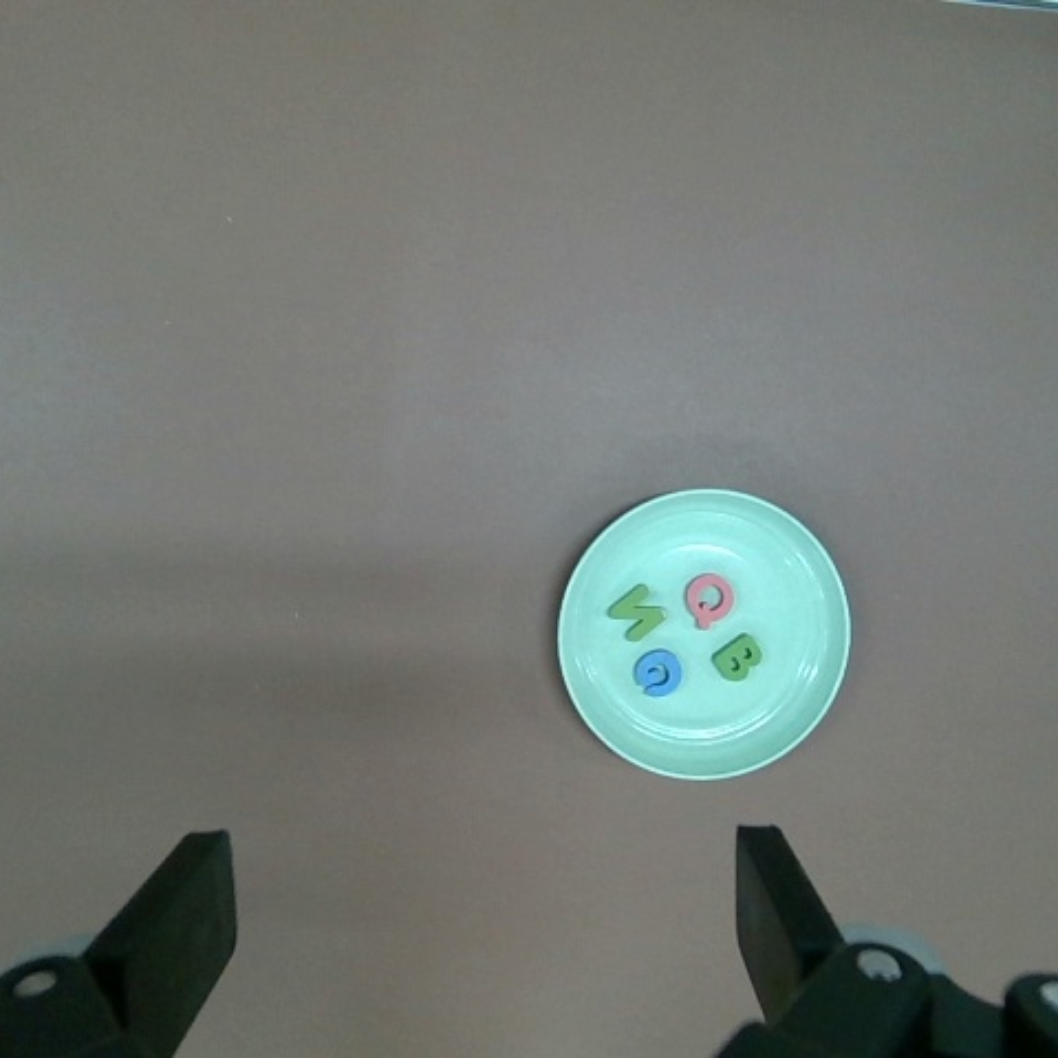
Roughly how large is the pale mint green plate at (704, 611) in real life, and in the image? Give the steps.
Physical span ≈ 19.7 cm
Edges: (558, 634), (849, 634)
Apparent span = 849 − 558 = 291 px
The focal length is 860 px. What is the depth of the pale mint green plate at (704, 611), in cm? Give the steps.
Depth = focal length × physical span / apparent span = 860 × 19.7 / 291 = 58.2 cm
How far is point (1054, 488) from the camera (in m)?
0.597
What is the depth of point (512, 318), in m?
0.577
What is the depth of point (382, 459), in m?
0.581
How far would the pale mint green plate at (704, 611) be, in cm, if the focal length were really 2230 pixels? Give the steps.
Depth = focal length × physical span / apparent span = 2230 × 19.7 / 291 = 151.0 cm
